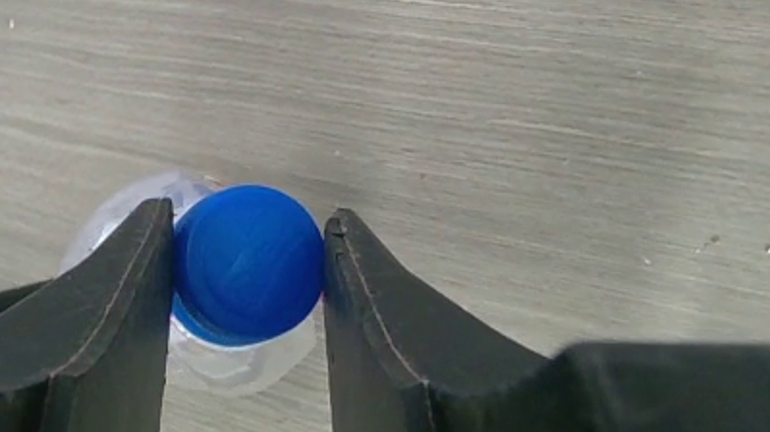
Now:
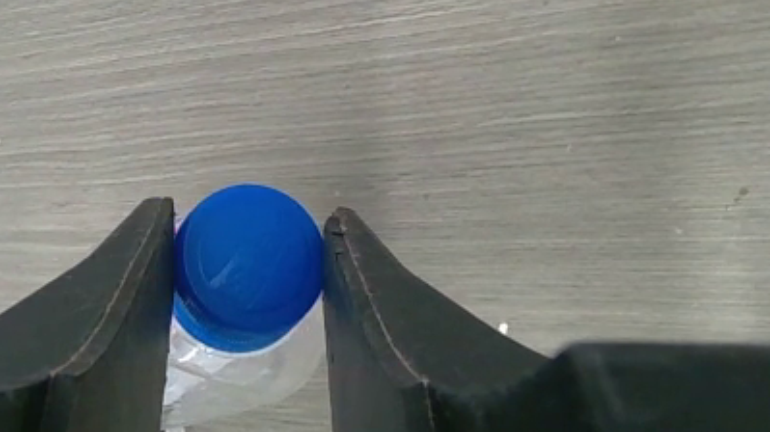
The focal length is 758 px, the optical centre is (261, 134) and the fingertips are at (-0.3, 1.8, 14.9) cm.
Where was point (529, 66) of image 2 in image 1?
[549, 78]
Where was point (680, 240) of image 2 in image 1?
[646, 269]
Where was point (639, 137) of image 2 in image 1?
[634, 168]
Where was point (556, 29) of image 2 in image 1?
[583, 50]
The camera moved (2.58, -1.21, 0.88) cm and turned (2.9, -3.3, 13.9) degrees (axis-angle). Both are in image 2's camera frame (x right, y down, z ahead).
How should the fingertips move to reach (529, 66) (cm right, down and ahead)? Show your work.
Match in image 1: (549, 78)
Lens distortion: small
With the camera's turn undone = (549, 78) rotated by (-2.9, 3.3, -13.9) degrees = (580, 41)
Shift in x = 580 - 529 = 51 px
Pixels from centre = 580 - 261 = 319 px
Depth = (focal length × move right - pixels from centre × move ahead) / shift = (758 × 2.58 - 319 × 0.88) / 51 = (1955.64 - 280.72) / 51 = 1674.92 / 51 = 32.8 cm
Right of the camera = (x - centre x) × depth / focal length = (529 - 261) × 32.8 / 758 = 11.6 cm
Down from the camera = (y - centre y) × depth / focal length = (66 - 134) × 32.8 / 758 = -2.9 cm
Offset = (right, down, depth) - fingertips = (11.6, -2.9, 32.8) - (-0.3, 1.8, 14.9) = (11.9, -4.7, 17.9) cm
Is that point where the fingertips would close? no
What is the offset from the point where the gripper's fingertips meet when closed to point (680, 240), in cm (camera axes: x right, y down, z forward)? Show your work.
Match in image 1: (646, 269)
Lens distortion: small
With the camera's turn undone = (646, 269) rotated by (-2.9, 3.3, -13.9) degrees = (732, 207)
Shift in x = 732 - 680 = 52 px
Pixels from centre = 732 - 261 = 471 px
Depth = (focal length × move right - pixels from centre × move ahead) / shift = (758 × 2.58 - 471 × 0.88) / 52 = (1955.64 - 414.48) / 52 = 1541.16 / 52 = 29.6 cm
Right of the camera = (x - centre x) × depth / focal length = (680 - 261) × 29.6 / 758 = 16.4 cm
Down from the camera = (y - centre y) × depth / focal length = (240 - 134) × 29.6 / 758 = 4.1 cm
Offset = (right, down, depth) - fingertips = (16.4, 4.1, 29.6) - (-0.3, 1.8, 14.9) = (16.7, 2.3, 14.7) cm
Is that point where the fingertips would close? no
